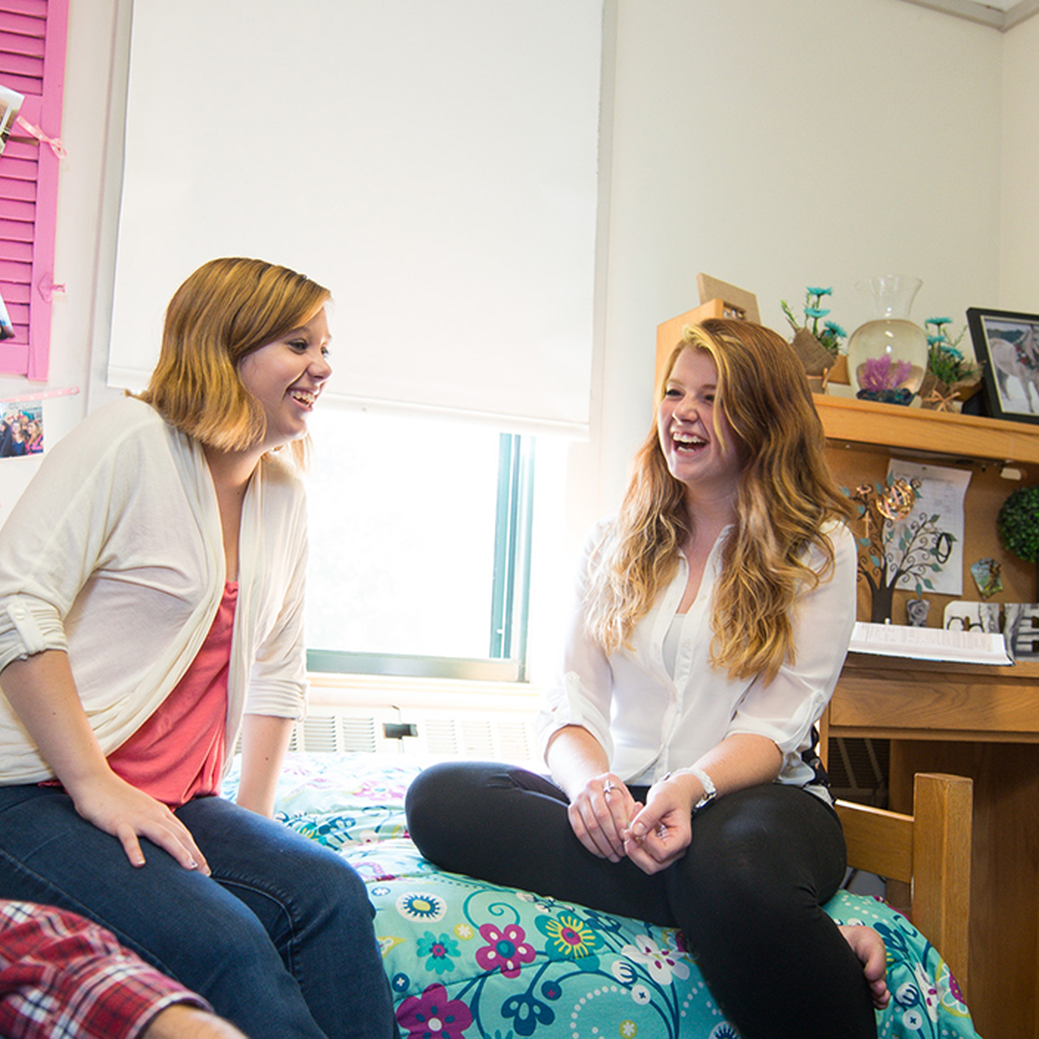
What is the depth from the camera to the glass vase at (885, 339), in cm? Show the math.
Edges: (892, 276), (884, 403)
Actual size across the view ≈ 26.5 cm
Size in pixels = √((892 - 884)² + (403 - 276)²) = 127 px
Focal length ≈ 1340 px
Depth = focal length · actual size / size in pixels = 1340 · 26.5 / 127 = 279.6 cm
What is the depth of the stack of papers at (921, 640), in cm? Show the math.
Edges: (849, 638), (1009, 651)
Actual size across the view ≈ 26.5 cm
Size in pixels = √((1009 - 849)² + (651 - 638)²) = 161 px
Depth = focal length · actual size / size in pixels = 1340 · 26.5 / 161 = 220.6 cm
